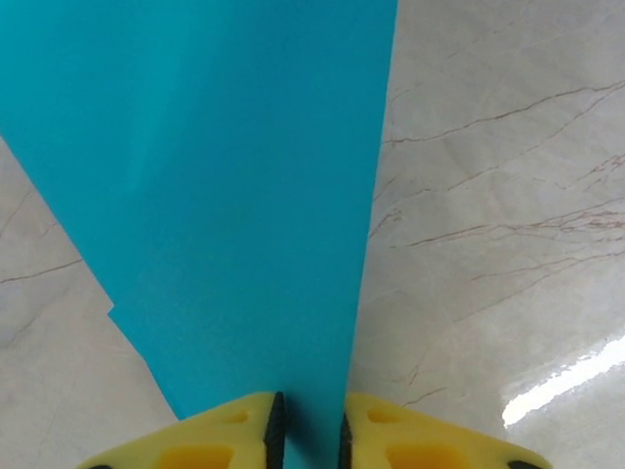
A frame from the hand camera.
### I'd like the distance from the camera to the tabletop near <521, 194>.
Roughly 0.102 m.

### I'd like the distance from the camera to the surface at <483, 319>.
Roughly 0.104 m.

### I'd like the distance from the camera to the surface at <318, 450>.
Roughly 0.097 m.

